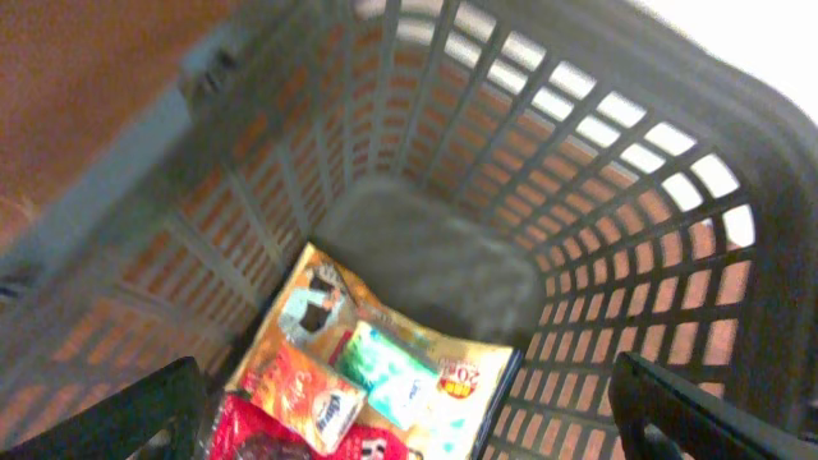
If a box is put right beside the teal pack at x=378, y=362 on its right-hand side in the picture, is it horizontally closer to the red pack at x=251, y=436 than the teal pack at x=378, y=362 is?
No
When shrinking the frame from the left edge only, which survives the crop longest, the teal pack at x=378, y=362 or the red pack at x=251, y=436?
The teal pack
